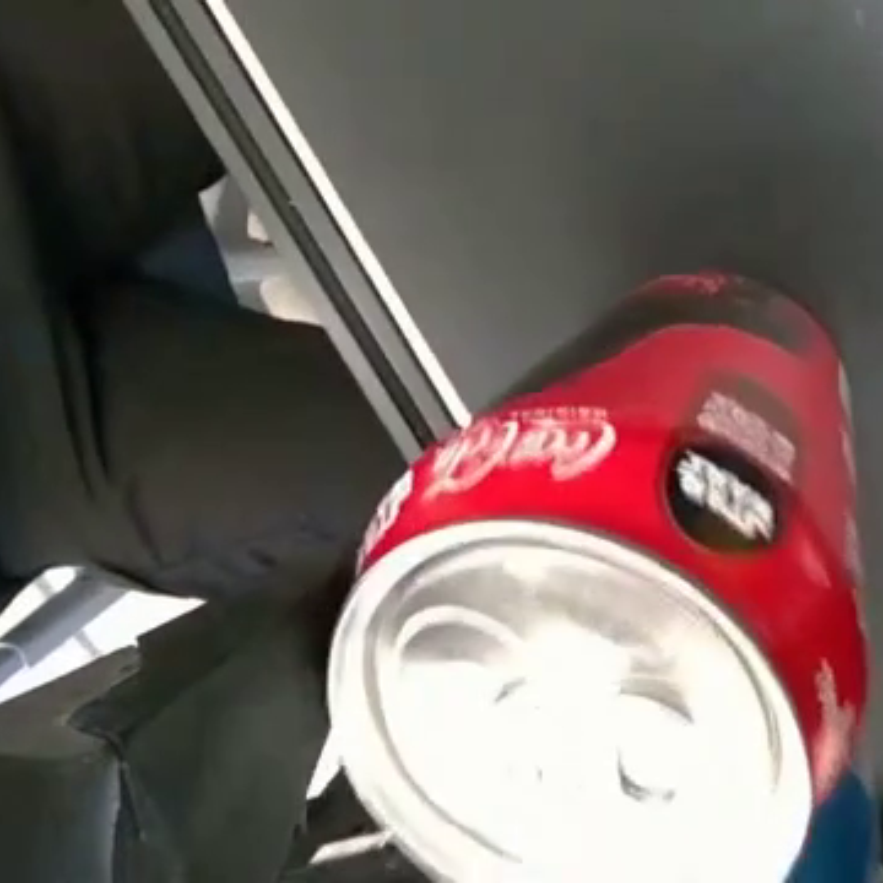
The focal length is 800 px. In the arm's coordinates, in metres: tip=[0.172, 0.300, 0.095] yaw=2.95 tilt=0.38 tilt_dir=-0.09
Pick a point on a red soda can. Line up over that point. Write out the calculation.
Red soda can: at (614, 611)
Spot straight below the gripper: (629, 577)
Gap right in the picture: about 0.006 m
Gap up in the picture: about 0.013 m (measured in the arm's xy plane; from this camera angle, the point appears below the landing spot)
Picture right, in the arm's axes = (cos(yaw), sin(yaw)) = (cos(2.95), sin(2.95)) = (-0.982, 0.190)
Picture up, in the arm's axes = (-sin(yaw), cos(yaw)) = (-0.190, -0.982)
Move = gap right * picture right + gap up * picture up = 0.006 * (-0.982, 0.190) + 0.013 * (-0.190, -0.982) = (-0.008, -0.012) m
Target = tip + move = (0.172, 0.300) + (-0.008, -0.012) = (0.164, 0.288) m
Length of the move = sqrt((-0.008)^2 + (-0.012)^2) = 0.014 m
Already lined up (within 0.02 m)? 0.014 < 0.02, so yes
